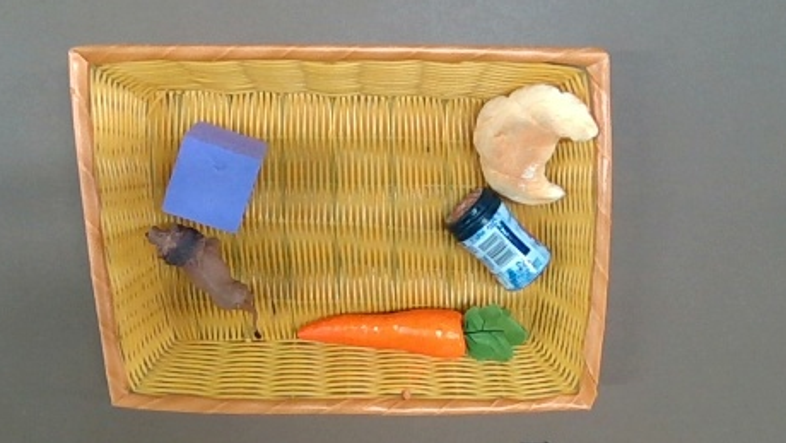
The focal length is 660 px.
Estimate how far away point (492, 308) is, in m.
0.550
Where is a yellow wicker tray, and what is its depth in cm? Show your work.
Position in the image: (597, 231)
Edges: (86, 228), (611, 232)
Apparent size = √((611 − 86)² + (232 − 228)²) = 525 px
Real size ≈ 39.8 cm
Depth = focal length × real size ÷ apparent size = 660 × 39.8 ÷ 525 = 50.0 cm
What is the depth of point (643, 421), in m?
0.606
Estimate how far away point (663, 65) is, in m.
0.544
